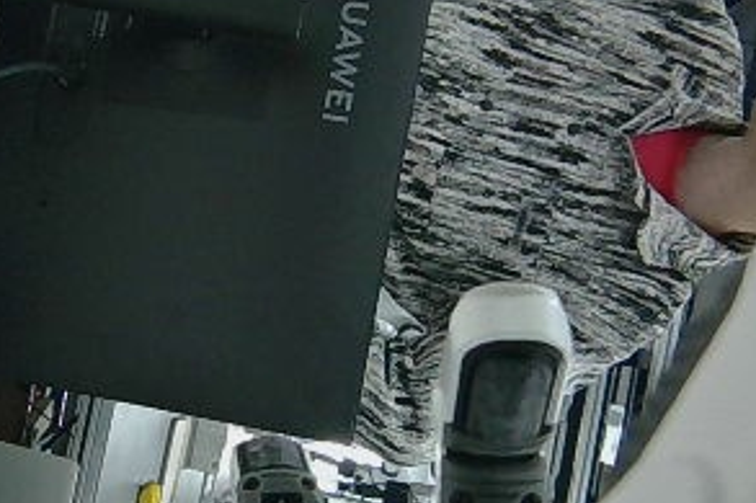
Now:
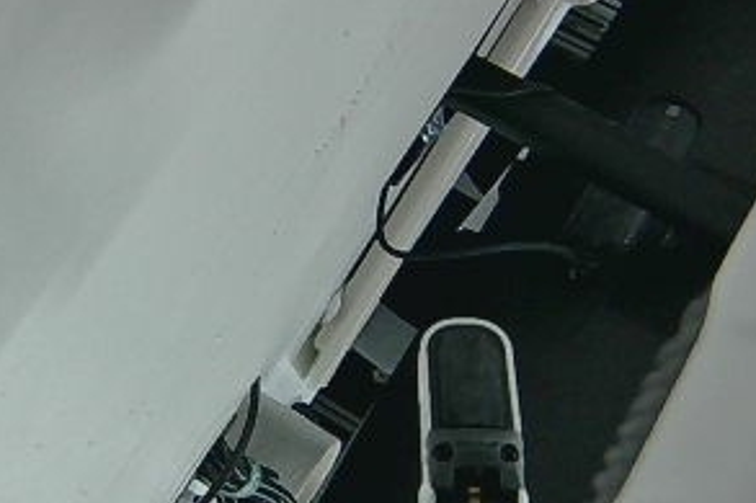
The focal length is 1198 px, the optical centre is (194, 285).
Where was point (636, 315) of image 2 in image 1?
[126, 98]
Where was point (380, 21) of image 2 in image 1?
out of view
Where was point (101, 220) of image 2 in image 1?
out of view
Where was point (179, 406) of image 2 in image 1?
out of view
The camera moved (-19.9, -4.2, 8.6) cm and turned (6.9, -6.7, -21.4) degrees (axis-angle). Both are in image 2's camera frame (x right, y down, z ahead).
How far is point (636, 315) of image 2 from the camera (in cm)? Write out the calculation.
In image 1: (126, 98)
Lens distortion: small
With the camera's turn undone = (126, 98) rotated by (-6.9, 6.7, 21.4) degrees = (309, 254)
Disparity in x = 309 − 636 = -327 px
Pixels from centre = 309 − 194 = 115 px
Depth = (focal length × move right − pixels from centre × move ahead) / disparity = (1198 × (-19.9) − 115 × 8.6) / (-327) = (-23840.2 − 989) / (-327) = -24829.2 / (-327) = 75.9 cm
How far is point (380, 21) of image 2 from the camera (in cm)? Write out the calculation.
In image 1: out of view, so can't triangulate
Depth by eye ≈ 42.6 cm
